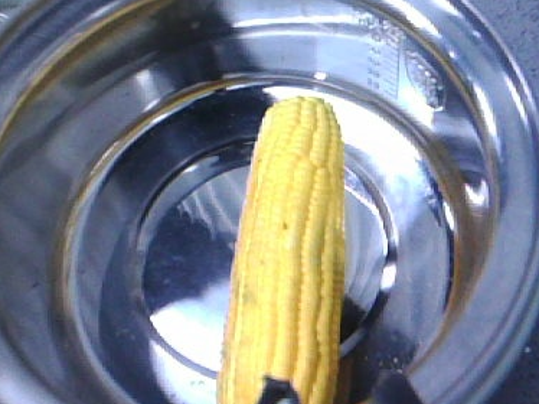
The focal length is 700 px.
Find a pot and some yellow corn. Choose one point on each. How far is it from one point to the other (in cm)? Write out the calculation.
Pot: at (502, 110), depth ≈ 26.6 cm
Yellow corn: at (284, 254), depth ≈ 27.7 cm
Difference across the image ≈ 9.9 cm
Depth difference = 27.7 - 26.6 = 1.1 cm
Distance = sqrt(difference across the image^2 + depth difference^2) = sqrt(9.9^2 + 1.1^2) = 10.0 cm
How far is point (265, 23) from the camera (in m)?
0.328
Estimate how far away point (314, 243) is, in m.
0.282
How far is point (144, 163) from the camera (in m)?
0.355
